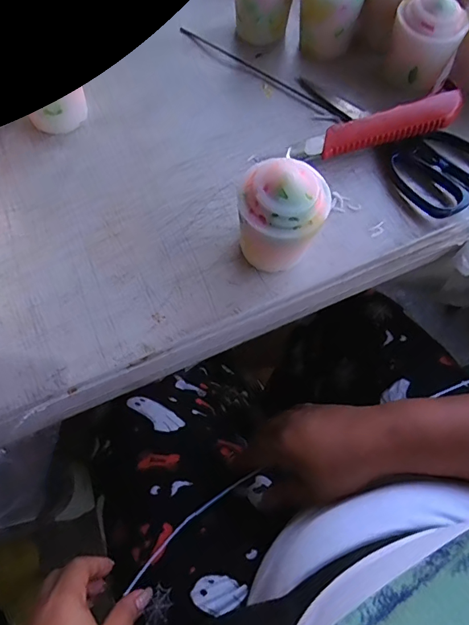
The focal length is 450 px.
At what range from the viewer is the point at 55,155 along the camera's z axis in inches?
14.77

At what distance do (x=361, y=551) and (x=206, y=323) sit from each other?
0.181 metres

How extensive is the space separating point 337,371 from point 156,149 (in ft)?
0.936

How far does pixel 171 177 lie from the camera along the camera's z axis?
36.4cm

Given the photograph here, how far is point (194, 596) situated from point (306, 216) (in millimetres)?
292

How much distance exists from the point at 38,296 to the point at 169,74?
241mm

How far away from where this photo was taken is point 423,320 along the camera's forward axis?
3.803ft

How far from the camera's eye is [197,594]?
1.129ft

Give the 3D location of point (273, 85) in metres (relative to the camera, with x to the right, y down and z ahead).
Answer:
(0.035, -0.205, 0.408)

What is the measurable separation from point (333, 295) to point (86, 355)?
0.609 ft

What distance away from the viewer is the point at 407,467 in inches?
12.59

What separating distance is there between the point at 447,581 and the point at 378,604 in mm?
45

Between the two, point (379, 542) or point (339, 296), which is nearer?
point (379, 542)

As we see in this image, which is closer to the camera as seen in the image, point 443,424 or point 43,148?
point 443,424

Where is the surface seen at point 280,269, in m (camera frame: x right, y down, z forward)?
(0.034, -0.031, 0.328)

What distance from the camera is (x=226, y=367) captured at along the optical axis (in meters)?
0.838

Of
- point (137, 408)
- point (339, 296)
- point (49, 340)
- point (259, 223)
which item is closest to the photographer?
point (259, 223)

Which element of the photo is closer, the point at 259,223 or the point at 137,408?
the point at 259,223

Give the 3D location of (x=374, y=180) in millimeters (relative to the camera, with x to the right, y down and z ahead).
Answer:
(112, -105, 361)

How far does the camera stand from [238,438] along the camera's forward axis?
1.566 feet

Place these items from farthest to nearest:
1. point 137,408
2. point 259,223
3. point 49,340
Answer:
1. point 137,408
2. point 49,340
3. point 259,223

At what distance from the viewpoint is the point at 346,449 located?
1.094ft

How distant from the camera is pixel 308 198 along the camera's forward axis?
0.270m
